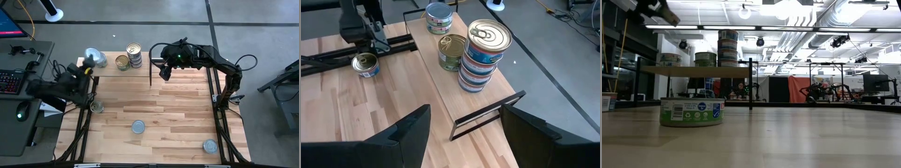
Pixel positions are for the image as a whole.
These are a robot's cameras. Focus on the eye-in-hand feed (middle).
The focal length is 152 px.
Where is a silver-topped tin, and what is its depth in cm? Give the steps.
Pixel: (439, 16)
Edges: (425, 17), (452, 17)
Span in the image = 452 − 425 = 27 px
Real span ≈ 8.4 cm
Distance from the camera = focal length × real span / span in the image = 152 × 8.4 / 27 = 47.3 cm
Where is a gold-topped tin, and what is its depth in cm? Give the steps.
Pixel: (451, 51)
Edges: (446, 70), (453, 34)
Span in the image = √((453 − 446)² + (70 − 34)²) = 37 px
Real span ≈ 10.1 cm
Distance from the camera = focal length × real span / span in the image = 152 × 10.1 / 37 = 41.5 cm
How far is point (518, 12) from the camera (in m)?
2.489
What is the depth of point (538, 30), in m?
2.305
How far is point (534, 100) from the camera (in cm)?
163.3
